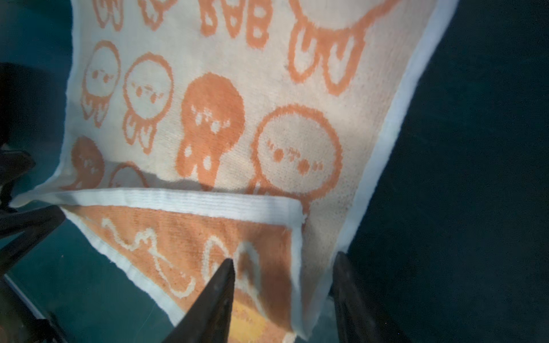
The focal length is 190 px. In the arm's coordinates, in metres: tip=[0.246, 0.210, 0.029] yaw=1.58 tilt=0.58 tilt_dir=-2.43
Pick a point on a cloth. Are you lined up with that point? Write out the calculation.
Cloth: at (224, 98)
Spot straight below the gripper: (282, 255)
Error right in the image ≈ -0.032 m
Error up in the image ≈ 0.081 m
Image right, in the arm's axes = (cos(yaw), sin(yaw)) = (cos(1.58), sin(1.58)) = (-0.009, 1.000)
Image up, in the arm's axes = (-sin(yaw), cos(yaw)) = (-1.000, -0.009)
Move = error right · image right + error up · image up = -0.032 · (-0.009, 1.000) + 0.081 · (-1.000, -0.009) = (-0.081, -0.033) m
New position = tip + move = (0.246, 0.210) + (-0.081, -0.033) = (0.165, 0.177) m
Length of the move = √((-0.081)² + (-0.033)²) = 0.087 m
Lined up (within 0.02 m)? 0.087 ≥ 0.02, so no
